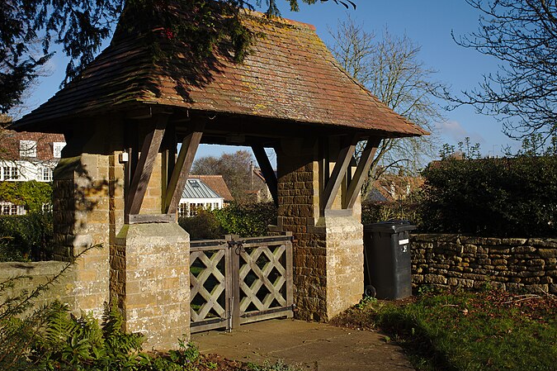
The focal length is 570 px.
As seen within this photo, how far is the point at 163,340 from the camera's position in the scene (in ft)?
23.8

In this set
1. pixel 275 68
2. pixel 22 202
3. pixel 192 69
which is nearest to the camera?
pixel 192 69

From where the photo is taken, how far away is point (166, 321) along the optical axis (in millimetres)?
7302

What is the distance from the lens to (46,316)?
3171mm

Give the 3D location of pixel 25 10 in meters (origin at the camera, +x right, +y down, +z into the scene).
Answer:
(-3.36, -2.33, 7.55)

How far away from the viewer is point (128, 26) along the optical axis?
288 inches

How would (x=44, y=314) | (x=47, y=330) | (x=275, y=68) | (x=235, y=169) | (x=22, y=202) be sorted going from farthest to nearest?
(x=235, y=169) > (x=22, y=202) > (x=275, y=68) > (x=47, y=330) > (x=44, y=314)

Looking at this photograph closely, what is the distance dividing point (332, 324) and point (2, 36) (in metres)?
6.42

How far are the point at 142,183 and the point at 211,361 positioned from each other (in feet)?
7.61

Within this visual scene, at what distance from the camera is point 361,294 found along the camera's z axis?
9910mm

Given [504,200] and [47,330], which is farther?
[504,200]

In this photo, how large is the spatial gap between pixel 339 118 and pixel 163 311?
376cm

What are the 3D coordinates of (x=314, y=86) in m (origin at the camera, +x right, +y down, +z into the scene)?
(0.58, -1.59, 9.16)

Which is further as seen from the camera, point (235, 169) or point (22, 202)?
point (235, 169)

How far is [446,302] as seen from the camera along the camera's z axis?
365 inches

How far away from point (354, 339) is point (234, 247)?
2.20 meters

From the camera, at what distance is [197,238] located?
62.3ft

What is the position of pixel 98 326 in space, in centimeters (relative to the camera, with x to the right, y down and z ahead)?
(-215, 169, 684)

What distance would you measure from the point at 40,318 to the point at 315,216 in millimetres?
6670

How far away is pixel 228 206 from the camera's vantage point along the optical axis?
785 inches

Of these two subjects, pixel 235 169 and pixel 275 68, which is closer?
pixel 275 68

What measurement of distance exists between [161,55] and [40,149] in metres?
17.2

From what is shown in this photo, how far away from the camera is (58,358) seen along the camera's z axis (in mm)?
6135
